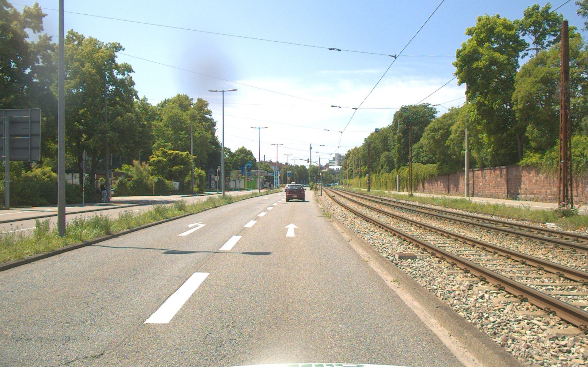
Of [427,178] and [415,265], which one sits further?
[427,178]

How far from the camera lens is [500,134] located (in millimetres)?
38687

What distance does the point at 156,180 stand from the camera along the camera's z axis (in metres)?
70.8

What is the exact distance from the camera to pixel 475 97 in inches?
1609

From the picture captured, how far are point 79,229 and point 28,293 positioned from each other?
258 inches

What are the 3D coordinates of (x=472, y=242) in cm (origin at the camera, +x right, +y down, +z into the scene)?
(427, 144, 1215)

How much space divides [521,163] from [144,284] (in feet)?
102

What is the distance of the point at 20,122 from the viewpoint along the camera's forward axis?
29.7m

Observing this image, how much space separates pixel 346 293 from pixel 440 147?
144 feet

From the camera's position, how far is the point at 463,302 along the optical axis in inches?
228

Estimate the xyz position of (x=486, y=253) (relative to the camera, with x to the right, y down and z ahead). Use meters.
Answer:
(3.91, 1.45, 10.28)

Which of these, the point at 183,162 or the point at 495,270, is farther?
the point at 183,162

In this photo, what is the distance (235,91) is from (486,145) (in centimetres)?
2050

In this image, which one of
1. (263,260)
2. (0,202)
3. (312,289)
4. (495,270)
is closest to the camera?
(312,289)

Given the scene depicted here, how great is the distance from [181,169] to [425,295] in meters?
67.1

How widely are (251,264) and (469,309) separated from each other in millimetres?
4580

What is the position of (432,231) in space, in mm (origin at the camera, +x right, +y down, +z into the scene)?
(4210, 1548, 15551)

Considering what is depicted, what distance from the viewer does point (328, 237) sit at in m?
14.1

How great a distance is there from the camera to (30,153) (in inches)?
1134

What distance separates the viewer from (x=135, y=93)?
48.8 m

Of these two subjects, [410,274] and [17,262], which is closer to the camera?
[410,274]

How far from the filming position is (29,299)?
241 inches

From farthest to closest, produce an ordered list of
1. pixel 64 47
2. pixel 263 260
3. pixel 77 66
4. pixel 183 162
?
pixel 183 162 > pixel 77 66 > pixel 64 47 > pixel 263 260
